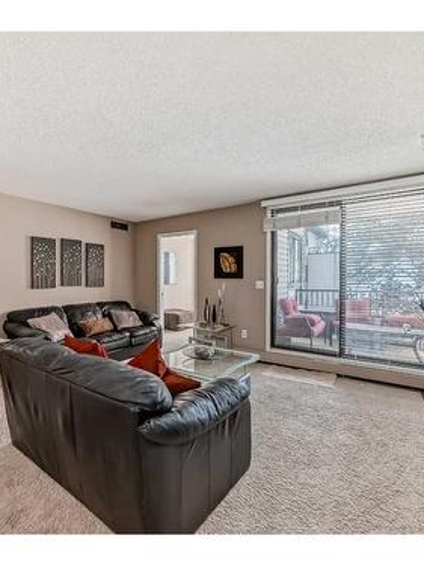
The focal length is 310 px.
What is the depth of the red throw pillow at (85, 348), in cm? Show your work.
Endpoints: (63, 342), (105, 350)
Real size ≈ 28.3 cm
Apparent size = sqrt((105 - 63)^2 + (350 - 342)^2) = 43 px
Depth = focal length * real size / apparent size = 310 * 28.3 / 43 = 204.0 cm
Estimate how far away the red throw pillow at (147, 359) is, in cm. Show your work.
Endpoints: (132, 357), (166, 371)
Real size ≈ 23.4 cm
Apparent size = sqrt((166 - 132)^2 + (371 - 357)^2) = 37 px
Depth = focal length * real size / apparent size = 310 * 23.4 / 37 = 196.1 cm
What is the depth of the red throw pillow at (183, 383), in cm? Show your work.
Endpoints: (163, 374), (200, 387)
Real size ≈ 22.1 cm
Apparent size = sqrt((200 - 163)^2 + (387 - 374)^2) = 39 px
Depth = focal length * real size / apparent size = 310 * 22.1 / 39 = 175.7 cm
